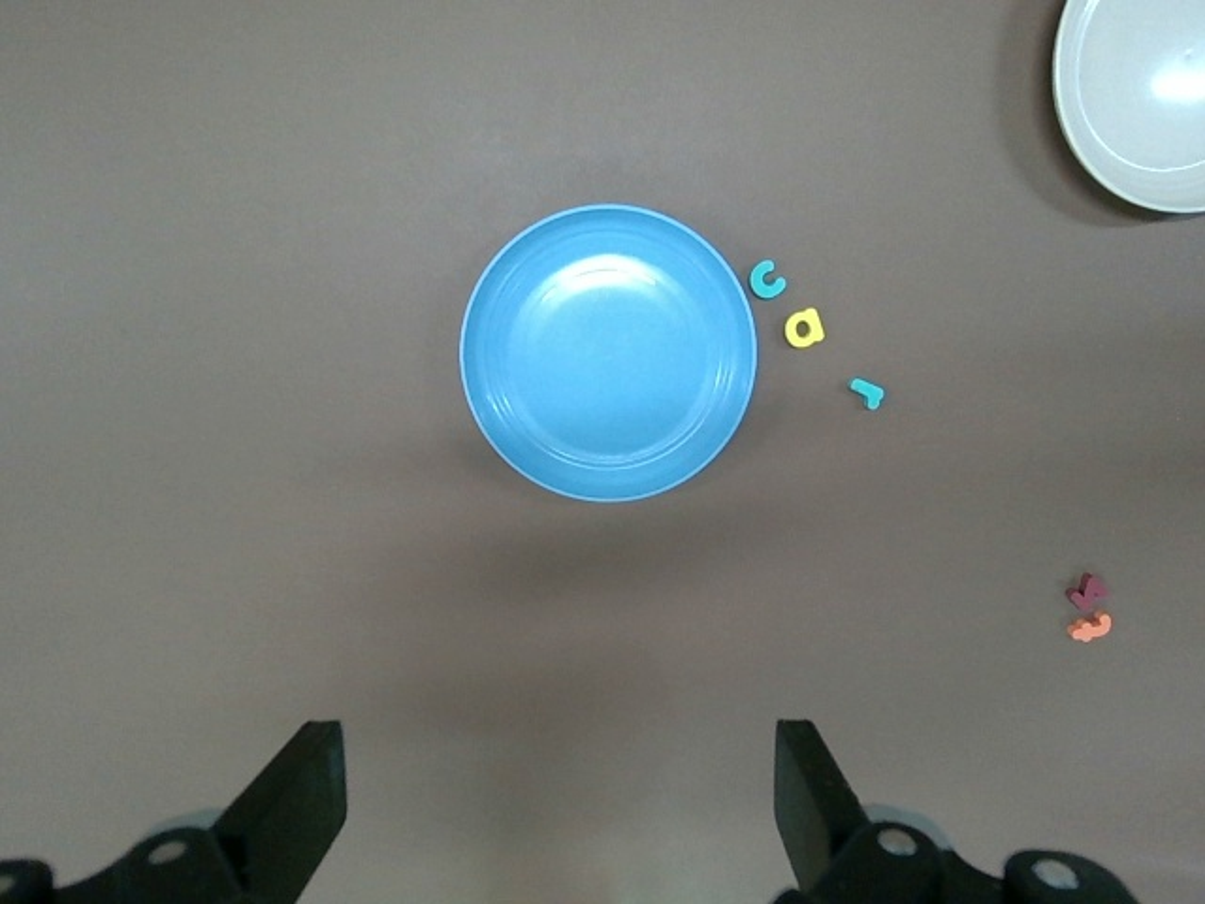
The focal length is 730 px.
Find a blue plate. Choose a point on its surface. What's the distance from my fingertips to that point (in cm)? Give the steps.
Where the fingertips would meet: at (562, 736), depth ≈ 16.4 cm
Blue plate: at (609, 339), depth ≈ 50.3 cm
Ahead = object depth - fingertip depth = 50.3 - 16.4 = 33.9 cm
Right of the fingertips ≈ 1.1 cm
Down from the fingertips ≈ -14.5 cm
Straight-line distance = √(ahead² + right² + down²) = √(33.9² + 1.1² + (-14.5)²) = 36.9 cm
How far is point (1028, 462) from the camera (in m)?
0.536
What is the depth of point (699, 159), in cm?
48.2
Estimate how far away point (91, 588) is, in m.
0.542
